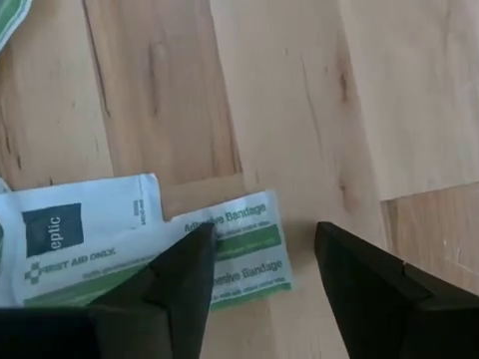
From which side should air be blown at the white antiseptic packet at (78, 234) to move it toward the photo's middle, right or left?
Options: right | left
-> left
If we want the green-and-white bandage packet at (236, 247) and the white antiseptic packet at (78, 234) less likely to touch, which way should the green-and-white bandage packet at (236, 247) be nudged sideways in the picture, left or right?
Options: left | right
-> right
